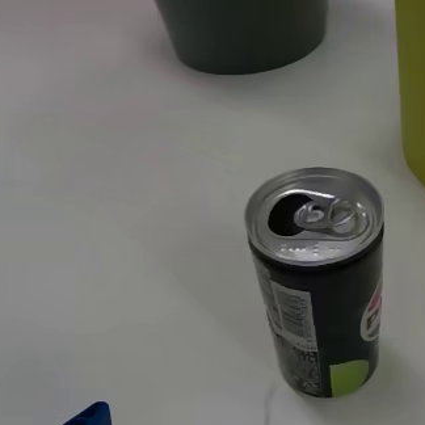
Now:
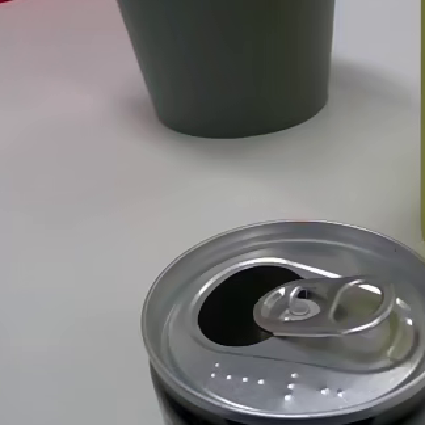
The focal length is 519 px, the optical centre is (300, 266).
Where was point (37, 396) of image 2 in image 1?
[124, 282]
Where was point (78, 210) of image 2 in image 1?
[125, 145]
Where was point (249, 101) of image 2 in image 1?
[258, 42]
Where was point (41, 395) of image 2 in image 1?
[126, 281]
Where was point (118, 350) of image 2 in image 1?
[176, 249]
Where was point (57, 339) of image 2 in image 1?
[129, 243]
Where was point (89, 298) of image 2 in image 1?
[148, 213]
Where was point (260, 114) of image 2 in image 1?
[268, 53]
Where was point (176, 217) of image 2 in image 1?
[205, 146]
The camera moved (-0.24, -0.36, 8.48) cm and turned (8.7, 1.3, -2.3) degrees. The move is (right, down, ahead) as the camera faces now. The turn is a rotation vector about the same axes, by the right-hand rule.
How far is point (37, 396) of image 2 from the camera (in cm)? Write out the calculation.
Same point in image 1: (124, 282)
Lens distortion: small
With the camera's turn undone = (124, 282) rotated by (-8.7, -1.3, 2.3) degrees = (106, 355)
Shift in x = 106 - 37 = 69 px
Pixels from centre = 106 - 300 = -194 px
Depth = (focal length * move right - pixels from centre * move ahead) / shift = (519 * (-0.24) - (-194) * 8.48) / 69 = (-124.56 - (-1645.12)) / 69 = 1520.56 / 69 = 22.0 cm
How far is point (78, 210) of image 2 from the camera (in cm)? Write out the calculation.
Same point in image 1: (125, 145)
Lens distortion: small
With the camera's turn undone = (125, 145) rotated by (-8.7, -1.3, 2.3) degrees = (120, 218)
Shift in x = 120 - 78 = 42 px
Pixels from centre = 120 - 300 = -180 px
Depth = (focal length * move right - pixels from centre * move ahead) / shift = (519 * (-0.24) - (-180) * 8.48) / 42 = (-124.56 - (-1526.4)) / 42 = 1401.84 / 42 = 33.4 cm
